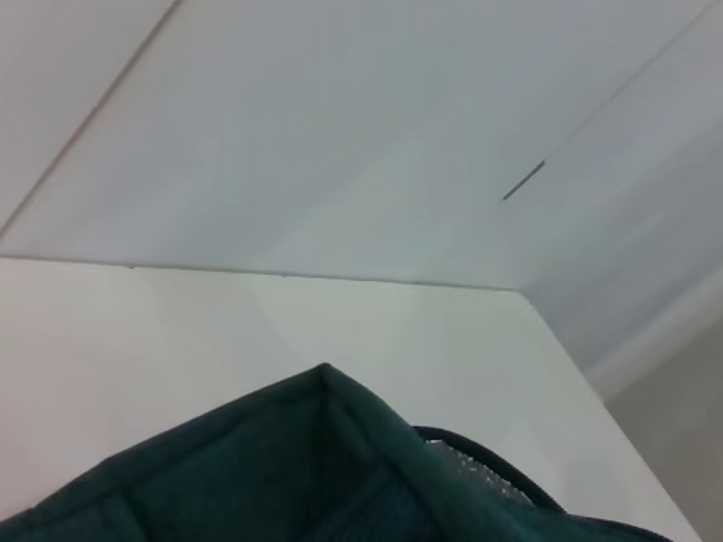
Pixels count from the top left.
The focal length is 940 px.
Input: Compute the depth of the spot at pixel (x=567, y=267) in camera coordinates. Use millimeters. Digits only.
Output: 938
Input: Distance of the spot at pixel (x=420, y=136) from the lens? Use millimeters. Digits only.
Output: 563
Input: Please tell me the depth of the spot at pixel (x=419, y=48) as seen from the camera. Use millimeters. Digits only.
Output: 484
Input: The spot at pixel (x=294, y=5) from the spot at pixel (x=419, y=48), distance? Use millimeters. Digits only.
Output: 96
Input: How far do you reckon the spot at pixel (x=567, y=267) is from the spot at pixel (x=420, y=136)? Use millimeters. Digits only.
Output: 419
